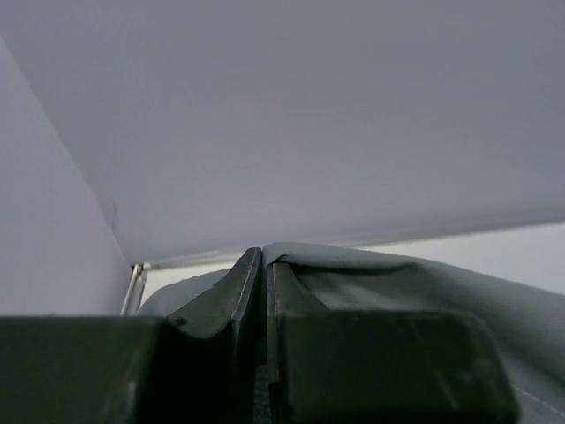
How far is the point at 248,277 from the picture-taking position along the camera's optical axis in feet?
0.343

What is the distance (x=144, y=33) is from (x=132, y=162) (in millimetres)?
229

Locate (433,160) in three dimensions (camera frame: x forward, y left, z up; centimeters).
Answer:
(69.6, -30.6, 9.7)

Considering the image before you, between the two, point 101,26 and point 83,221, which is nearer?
point 101,26

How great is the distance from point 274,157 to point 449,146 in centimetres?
34.3

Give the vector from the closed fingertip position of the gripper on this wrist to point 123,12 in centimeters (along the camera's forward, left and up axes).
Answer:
(32.0, 21.0, 28.3)

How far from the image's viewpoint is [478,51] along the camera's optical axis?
1.823 ft

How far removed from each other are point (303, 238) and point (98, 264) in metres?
0.435

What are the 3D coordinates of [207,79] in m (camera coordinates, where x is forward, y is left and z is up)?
(0.542, 0.116, 0.201)

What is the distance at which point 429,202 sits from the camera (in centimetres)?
77.8

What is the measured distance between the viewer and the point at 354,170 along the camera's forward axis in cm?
69.4

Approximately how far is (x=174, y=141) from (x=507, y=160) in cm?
66.7

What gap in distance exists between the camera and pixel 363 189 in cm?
73.0

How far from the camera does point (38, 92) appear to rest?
52.6 cm

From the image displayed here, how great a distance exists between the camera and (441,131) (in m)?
0.651

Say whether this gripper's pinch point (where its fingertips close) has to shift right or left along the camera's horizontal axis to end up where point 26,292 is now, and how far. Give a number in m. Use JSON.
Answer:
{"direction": "left", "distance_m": 0.341}

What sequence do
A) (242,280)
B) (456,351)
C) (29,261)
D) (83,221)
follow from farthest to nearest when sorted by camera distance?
(83,221), (29,261), (242,280), (456,351)

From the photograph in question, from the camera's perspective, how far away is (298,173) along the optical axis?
2.246 ft

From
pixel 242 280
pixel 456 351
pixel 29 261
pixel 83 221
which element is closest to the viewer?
pixel 456 351

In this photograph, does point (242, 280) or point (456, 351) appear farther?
point (242, 280)

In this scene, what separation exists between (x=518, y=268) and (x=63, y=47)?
0.868 m

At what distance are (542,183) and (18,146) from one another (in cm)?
100.4

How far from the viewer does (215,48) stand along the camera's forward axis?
20.13 inches

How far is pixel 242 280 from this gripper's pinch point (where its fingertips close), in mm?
46

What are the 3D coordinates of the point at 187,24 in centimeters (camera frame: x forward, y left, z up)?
(48.6, 13.2, 25.9)

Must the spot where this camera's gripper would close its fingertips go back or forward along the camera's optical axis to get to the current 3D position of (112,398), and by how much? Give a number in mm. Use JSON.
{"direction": "back", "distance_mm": 118}

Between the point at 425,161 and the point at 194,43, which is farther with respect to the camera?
the point at 425,161
